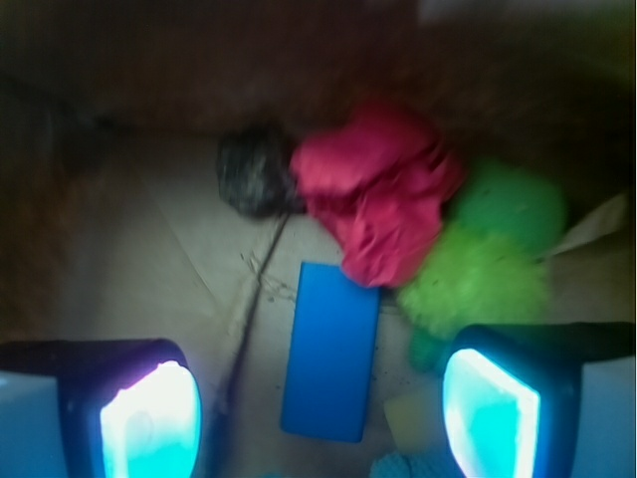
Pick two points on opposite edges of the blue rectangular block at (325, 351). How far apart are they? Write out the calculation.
Physical span ~ 2.9 cm
Endpoints: (291, 347), (374, 359)
Span in the image = sqrt((374 - 291)**2 + (359 - 347)**2) = 84 px
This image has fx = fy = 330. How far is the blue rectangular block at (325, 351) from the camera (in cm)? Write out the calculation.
Distance = focal length * physical span / span in the image = 330 * 2.9 / 84 = 11.4 cm
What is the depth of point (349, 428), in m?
0.109
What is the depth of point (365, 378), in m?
0.111
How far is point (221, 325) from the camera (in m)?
0.134
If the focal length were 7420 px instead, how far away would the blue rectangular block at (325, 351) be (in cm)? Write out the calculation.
Distance = focal length * physical span / span in the image = 7420 * 2.9 / 84 = 256.2 cm
